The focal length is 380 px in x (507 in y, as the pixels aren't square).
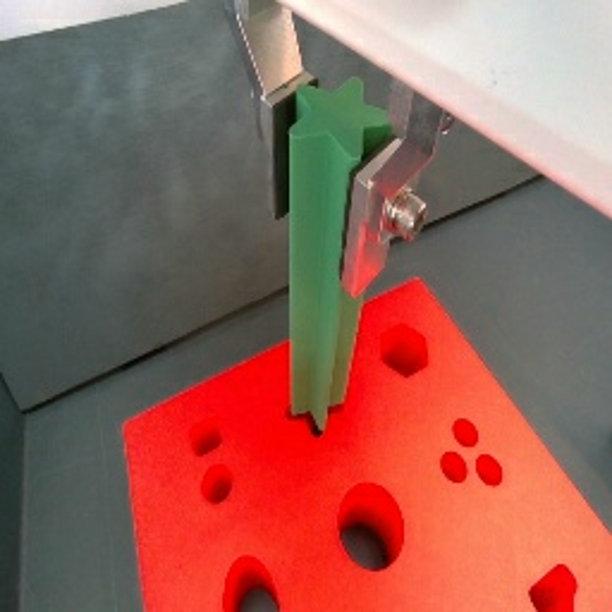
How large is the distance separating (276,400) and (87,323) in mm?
176

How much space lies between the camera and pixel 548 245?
15.43 inches

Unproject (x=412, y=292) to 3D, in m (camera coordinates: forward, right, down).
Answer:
(0.291, 0.088, -0.009)

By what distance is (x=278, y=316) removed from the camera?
1.143 feet

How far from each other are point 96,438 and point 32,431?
0.178 ft

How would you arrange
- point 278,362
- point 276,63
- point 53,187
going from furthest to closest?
point 53,187 → point 278,362 → point 276,63

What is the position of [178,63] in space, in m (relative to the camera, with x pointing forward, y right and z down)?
(0.320, -0.104, -0.158)

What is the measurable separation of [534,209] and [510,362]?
0.601ft

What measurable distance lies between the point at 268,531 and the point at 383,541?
0.260 feet

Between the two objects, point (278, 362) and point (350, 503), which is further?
point (278, 362)

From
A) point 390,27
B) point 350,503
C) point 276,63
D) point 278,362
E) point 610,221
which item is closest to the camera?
point 390,27

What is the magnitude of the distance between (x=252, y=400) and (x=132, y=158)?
0.189 meters

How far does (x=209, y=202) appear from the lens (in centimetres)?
33.2

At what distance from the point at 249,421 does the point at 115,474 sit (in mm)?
116

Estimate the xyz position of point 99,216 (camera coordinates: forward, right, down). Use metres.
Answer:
(0.307, -0.165, -0.057)

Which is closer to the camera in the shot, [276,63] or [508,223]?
[276,63]

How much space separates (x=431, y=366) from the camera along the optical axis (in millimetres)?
255

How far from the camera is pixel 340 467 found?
0.221 metres

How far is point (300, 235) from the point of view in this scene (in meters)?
0.153

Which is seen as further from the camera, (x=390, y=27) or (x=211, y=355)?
(x=211, y=355)

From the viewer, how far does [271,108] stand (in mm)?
131

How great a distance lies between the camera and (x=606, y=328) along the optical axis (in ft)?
1.092

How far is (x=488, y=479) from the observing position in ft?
0.739
